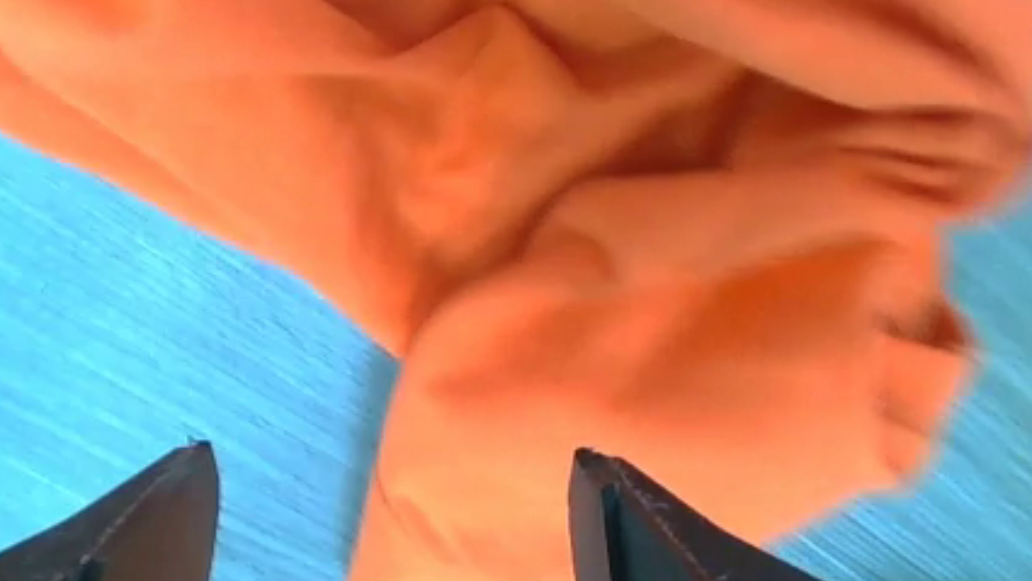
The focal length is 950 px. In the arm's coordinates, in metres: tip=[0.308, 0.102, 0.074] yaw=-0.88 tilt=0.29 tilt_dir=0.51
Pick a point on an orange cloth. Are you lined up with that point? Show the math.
Orange cloth: pixel (613, 79)
Going straight down, the gripper lands at: (385, 277)
Error right in the image ≈ 0.043 m
Error up in the image ≈ 0.043 m
Image right, in the arm's axes = (cos(yaw), sin(yaw)) = (cos(-0.88), sin(-0.88)) = (0.637, -0.771)
Image up, in the arm's axes = (-sin(yaw), cos(yaw)) = (0.771, 0.637)
Move = error right × image right + error up × image up = 0.043 × (0.637, -0.771) + 0.043 × (0.771, 0.637) = (0.061, -0.006) m
Target = tip + move = (0.308, 0.102) + (0.061, -0.006) = (0.369, 0.096) m
Distance to move = √(0.061² + (-0.006)²) = 0.061 m
Lined up (within 0.02 m)? 0.061 ≥ 0.02, so no
